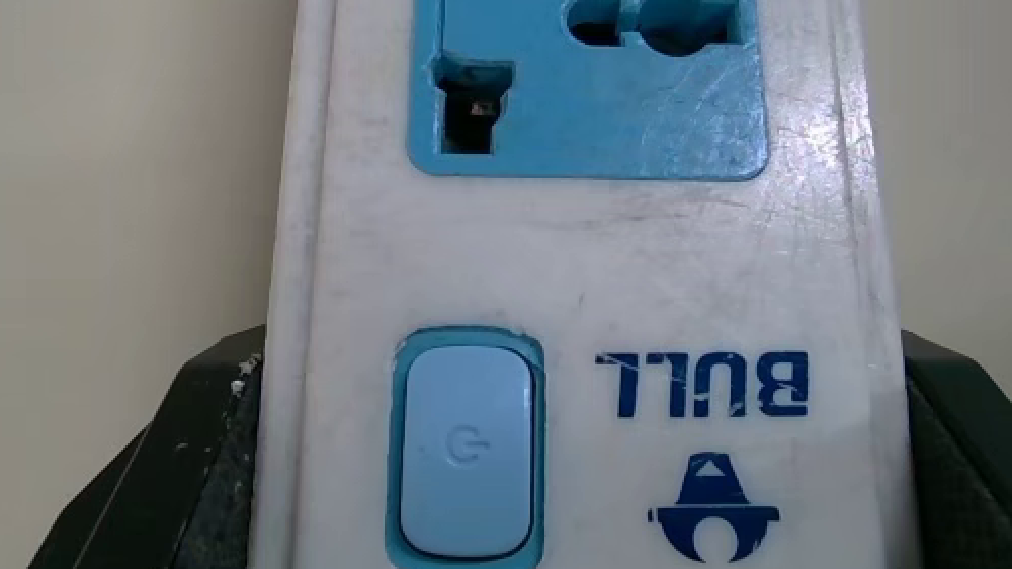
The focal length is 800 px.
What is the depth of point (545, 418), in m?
0.07
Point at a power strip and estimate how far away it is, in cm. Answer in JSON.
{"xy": [581, 296], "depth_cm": 7.5}
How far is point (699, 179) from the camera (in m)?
0.08
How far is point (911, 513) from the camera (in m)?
0.07
